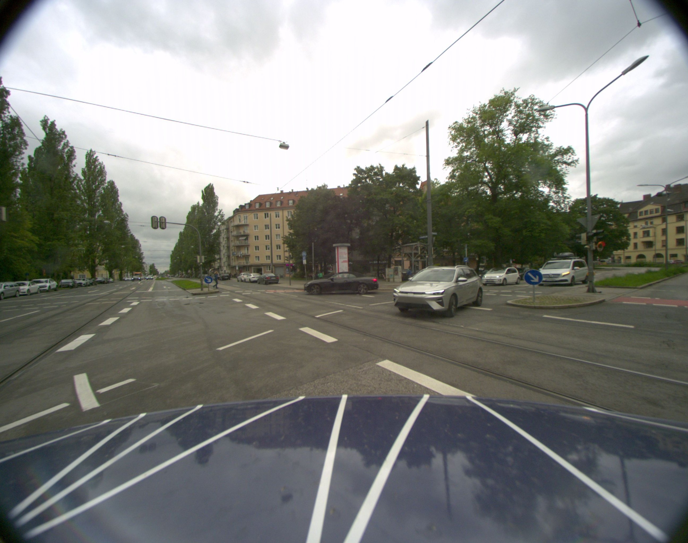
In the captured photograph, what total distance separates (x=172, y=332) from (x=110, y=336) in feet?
5.14

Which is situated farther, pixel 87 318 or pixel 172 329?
pixel 87 318

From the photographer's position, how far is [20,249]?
125ft

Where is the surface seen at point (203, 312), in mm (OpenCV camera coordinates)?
(-6108, 1662, 10395)

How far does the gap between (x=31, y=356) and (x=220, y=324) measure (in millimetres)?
3731

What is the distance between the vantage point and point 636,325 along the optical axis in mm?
6060

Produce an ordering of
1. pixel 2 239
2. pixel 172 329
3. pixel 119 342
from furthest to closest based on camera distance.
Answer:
pixel 2 239 > pixel 172 329 > pixel 119 342

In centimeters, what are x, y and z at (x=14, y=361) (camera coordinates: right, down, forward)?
(-660, 174, 481)

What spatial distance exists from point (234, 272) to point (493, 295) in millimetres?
71948

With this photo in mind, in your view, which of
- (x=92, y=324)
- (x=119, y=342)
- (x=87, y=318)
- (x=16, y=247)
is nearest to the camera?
(x=119, y=342)

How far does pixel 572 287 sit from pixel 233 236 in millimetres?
74362

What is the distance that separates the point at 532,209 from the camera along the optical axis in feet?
103

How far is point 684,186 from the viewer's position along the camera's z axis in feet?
247

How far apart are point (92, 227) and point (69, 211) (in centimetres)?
2458

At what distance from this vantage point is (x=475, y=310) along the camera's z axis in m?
8.58

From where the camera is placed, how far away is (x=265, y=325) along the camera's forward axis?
737cm

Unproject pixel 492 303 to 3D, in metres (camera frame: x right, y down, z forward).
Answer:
(6.14, 1.22, 10.08)

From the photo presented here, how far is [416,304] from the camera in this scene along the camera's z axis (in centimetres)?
733

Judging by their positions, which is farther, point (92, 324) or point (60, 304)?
point (60, 304)

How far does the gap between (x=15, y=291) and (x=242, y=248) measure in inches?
1763

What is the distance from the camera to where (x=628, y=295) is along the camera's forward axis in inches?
438

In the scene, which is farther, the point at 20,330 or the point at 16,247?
the point at 16,247

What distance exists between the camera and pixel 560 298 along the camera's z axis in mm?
9999
